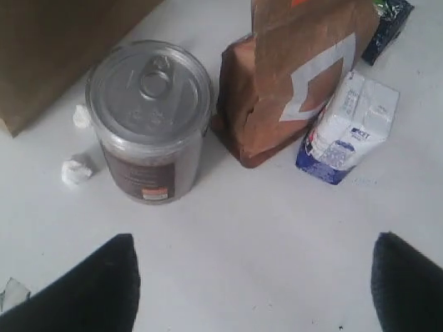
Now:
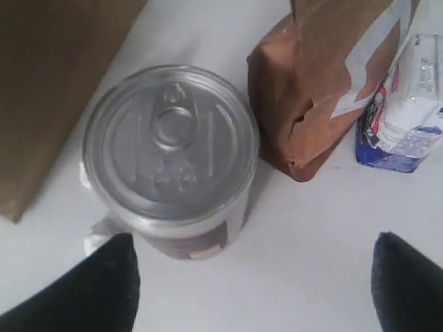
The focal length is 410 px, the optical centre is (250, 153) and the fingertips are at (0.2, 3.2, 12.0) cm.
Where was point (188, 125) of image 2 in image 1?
[166, 86]
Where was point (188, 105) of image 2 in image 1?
[169, 73]
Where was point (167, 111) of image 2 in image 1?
[153, 73]
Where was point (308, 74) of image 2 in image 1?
[258, 74]
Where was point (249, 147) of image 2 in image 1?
[204, 111]
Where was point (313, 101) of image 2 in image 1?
[259, 96]
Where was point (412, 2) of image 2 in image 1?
[356, 48]
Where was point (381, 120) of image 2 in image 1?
[315, 131]
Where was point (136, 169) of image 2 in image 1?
[120, 105]
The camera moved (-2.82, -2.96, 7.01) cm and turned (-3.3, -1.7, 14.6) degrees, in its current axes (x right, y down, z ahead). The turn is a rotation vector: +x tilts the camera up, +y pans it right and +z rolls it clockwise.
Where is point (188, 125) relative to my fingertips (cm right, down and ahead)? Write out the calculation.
In image 1: (166, 86)
Lens distortion: small
Without the rotation = (166, 86) rotated by (3.3, 1.7, -14.6) degrees = (161, 84)
Parallax in y = 84 - 125 = -41 px
Pixels from centre = 84 - 153 = -69 px
Depth = (focal length * move down - pixels from centre * move ahead) / parallax = (410 * (-2.96) - (-69) * 7.01) / (-41) = (-1213.6 - (-483.69)) / (-41) = -729.91 / (-41) = 17.8 cm
Right of the camera = (x - centre x) * depth / focal length = (188 - 250) * 17.8 / 410 = -2.7 cm
Down from the camera = (y - centre y) * depth / focal length = (125 - 153) * 17.8 / 410 = -1.2 cm
From the fingertips = (right, down, depth) - fingertips = (-2.7, -1.2, 17.8) - (0.2, 3.2, 12.0) = (-2.9, -4.4, 5.8) cm
Between the fingers? no
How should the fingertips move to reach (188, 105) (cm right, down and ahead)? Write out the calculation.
In image 1: (169, 73)
Lens distortion: small
Without the rotation = (169, 73) rotated by (3.3, 1.7, -14.6) degrees = (160, 71)
Parallax in y = 71 - 105 = -34 px
Pixels from centre = 71 - 153 = -82 px
Depth = (focal length * move down - pixels from centre * move ahead) / parallax = (410 * (-2.96) - (-82) * 7.01) / (-34) = (-1213.6 - (-574.82)) / (-34) = -638.78 / (-34) = 18.8 cm
Right of the camera = (x - centre x) * depth / focal length = (188 - 250) * 18.8 / 410 = -2.8 cm
Down from the camera = (y - centre y) * depth / focal length = (105 - 153) * 18.8 / 410 = -2.2 cm
From the fingertips = (right, down, depth) - fingertips = (-2.8, -2.2, 18.8) - (0.2, 3.2, 12.0) = (-3.0, -5.4, 6.8) cm
Between the fingers? no
